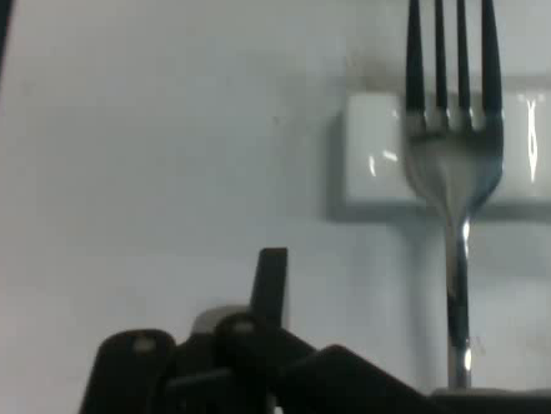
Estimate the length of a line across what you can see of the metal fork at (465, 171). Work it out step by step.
Physical size ~ 2.5 cm
Edge pixels: (407, 171), (501, 171)
Apparent size = 501 - 407 = 94 px
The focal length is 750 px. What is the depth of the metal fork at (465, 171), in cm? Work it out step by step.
Distance from the camera = focal length * physical size / apparent size = 750 * 2.5 / 94 = 19.9 cm
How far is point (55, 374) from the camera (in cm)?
22.3
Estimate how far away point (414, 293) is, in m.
0.21
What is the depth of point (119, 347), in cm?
12.0
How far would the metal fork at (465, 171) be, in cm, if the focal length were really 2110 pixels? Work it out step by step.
Distance from the camera = focal length * physical size / apparent size = 2110 * 2.5 / 94 = 56.1 cm
